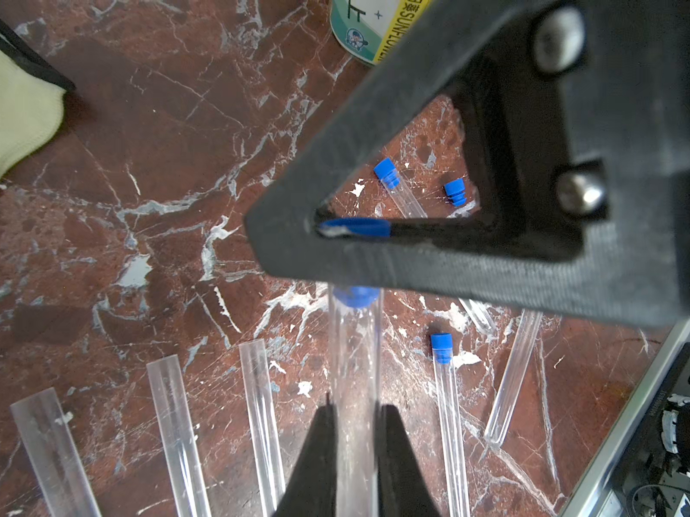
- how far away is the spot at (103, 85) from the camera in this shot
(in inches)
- Approximately 7.5in.
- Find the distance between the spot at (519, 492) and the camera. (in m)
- Approximately 0.232m.
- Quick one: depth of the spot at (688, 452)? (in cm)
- Approximately 25.8cm.
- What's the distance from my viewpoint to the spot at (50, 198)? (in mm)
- Approximately 175mm.
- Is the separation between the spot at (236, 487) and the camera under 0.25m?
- Yes.
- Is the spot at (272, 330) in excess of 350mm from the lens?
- No.
